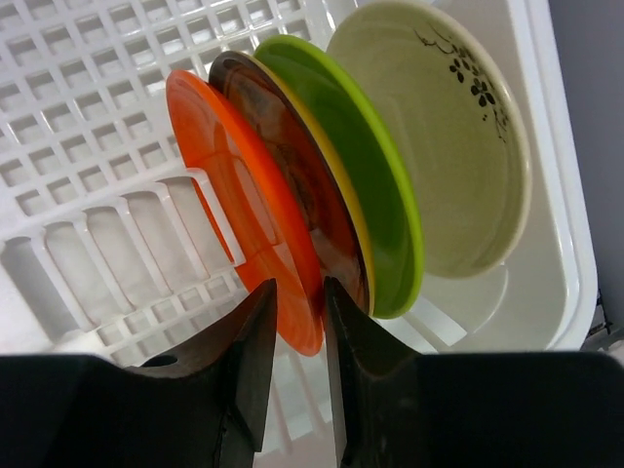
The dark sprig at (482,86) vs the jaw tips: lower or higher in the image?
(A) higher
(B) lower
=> A
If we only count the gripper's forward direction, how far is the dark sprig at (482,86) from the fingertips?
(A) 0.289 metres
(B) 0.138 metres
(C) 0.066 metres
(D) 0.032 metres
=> C
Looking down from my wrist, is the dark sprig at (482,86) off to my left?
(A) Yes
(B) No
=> B
